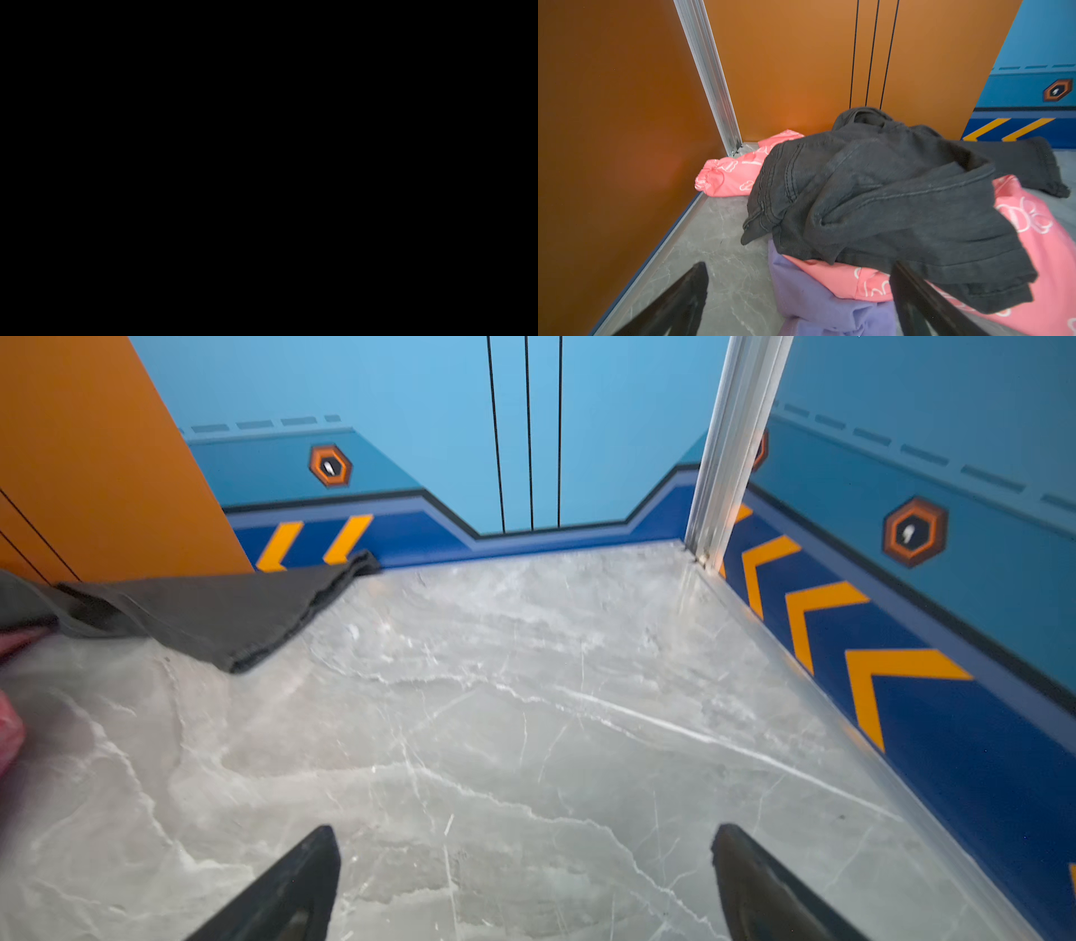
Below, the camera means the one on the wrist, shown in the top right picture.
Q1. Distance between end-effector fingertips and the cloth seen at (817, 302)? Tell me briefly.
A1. The cloth seen at (817, 302) is 13.0 cm away.

